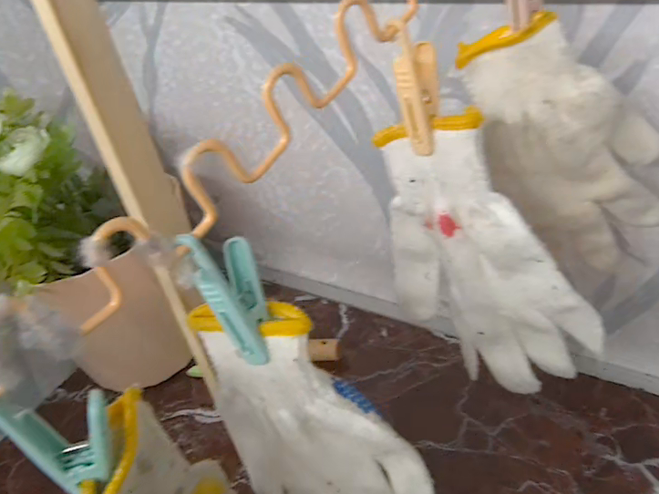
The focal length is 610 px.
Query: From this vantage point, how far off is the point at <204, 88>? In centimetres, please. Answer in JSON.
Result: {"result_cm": 75.4}
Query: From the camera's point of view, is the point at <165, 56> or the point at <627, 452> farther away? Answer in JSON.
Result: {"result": "point at <165, 56>"}
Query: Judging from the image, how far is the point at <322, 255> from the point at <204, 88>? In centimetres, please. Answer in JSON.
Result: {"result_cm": 24.6}
